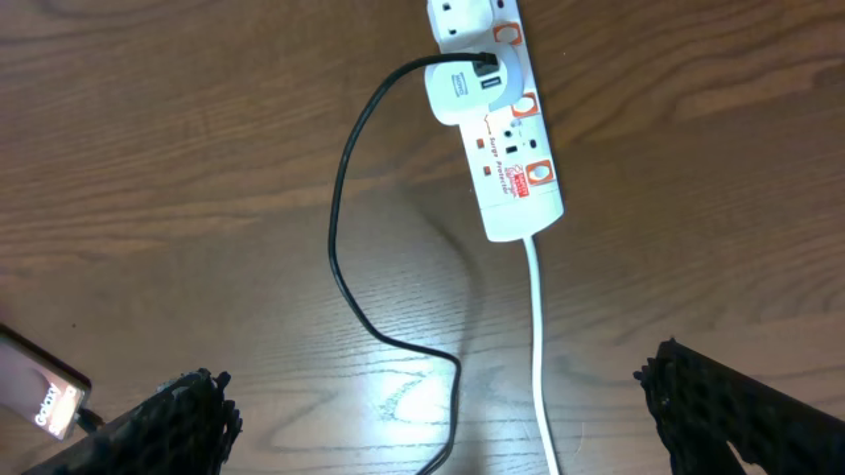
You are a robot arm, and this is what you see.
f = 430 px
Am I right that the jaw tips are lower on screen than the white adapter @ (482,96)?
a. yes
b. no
a. yes
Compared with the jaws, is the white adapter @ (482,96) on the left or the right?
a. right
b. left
a. right
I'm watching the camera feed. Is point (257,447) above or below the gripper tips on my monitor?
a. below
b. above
a. below
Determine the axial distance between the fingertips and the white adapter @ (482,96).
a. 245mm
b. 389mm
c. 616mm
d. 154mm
a. 245mm
